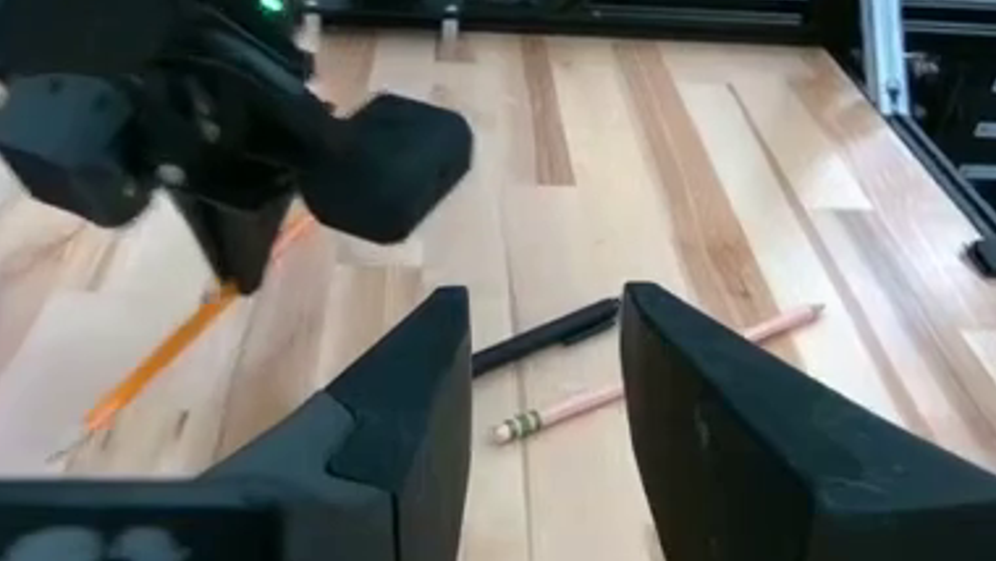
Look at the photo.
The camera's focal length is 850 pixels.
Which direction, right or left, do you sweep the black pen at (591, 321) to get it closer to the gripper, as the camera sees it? Left
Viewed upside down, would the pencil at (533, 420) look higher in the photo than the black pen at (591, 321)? Yes
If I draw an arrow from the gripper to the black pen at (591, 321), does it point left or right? Right
